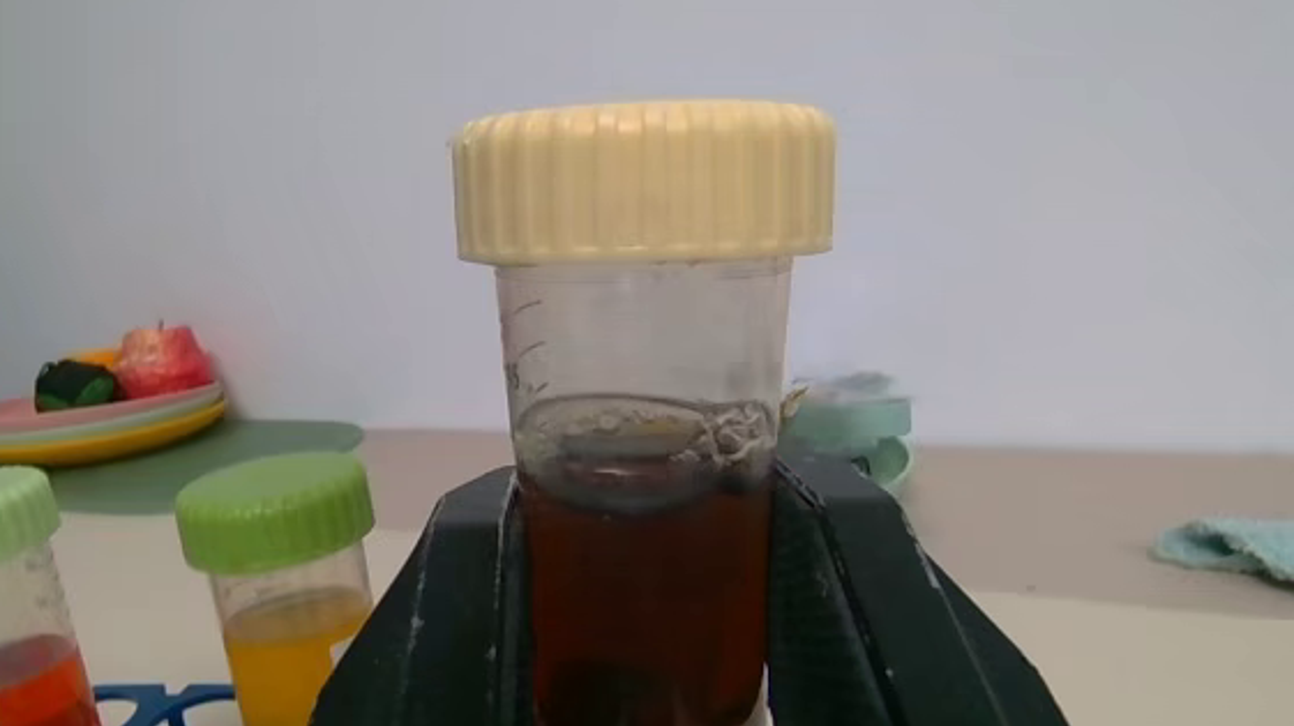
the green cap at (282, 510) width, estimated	1.3 inches.
